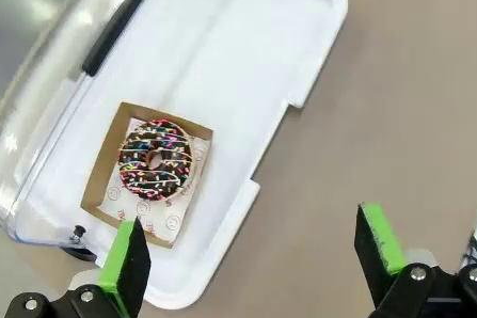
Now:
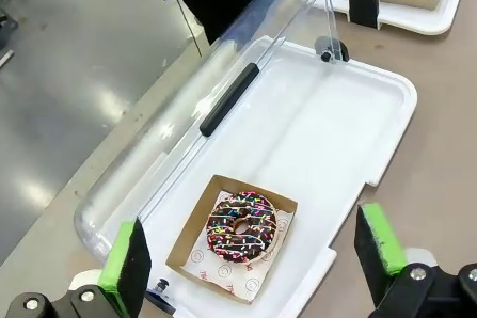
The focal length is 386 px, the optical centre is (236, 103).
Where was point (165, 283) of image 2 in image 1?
[82, 230]
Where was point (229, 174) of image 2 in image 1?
[139, 99]
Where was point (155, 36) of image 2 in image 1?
out of view
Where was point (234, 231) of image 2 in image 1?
[147, 165]
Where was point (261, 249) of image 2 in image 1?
[177, 185]
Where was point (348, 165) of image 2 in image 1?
[269, 83]
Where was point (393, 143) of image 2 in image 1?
[319, 58]
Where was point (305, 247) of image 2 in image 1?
[225, 178]
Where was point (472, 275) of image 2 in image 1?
on the gripper
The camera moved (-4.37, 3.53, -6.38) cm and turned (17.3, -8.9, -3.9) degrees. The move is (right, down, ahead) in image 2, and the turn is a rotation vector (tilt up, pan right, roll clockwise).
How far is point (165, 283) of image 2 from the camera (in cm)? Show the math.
Same point in image 1: (82, 230)
Lens distortion: too large to triangulate
Estimated depth ~ 44.1 cm
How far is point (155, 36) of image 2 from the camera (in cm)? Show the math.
Same point in image 1: out of view, so can't triangulate
Estimated depth ~ 234.7 cm
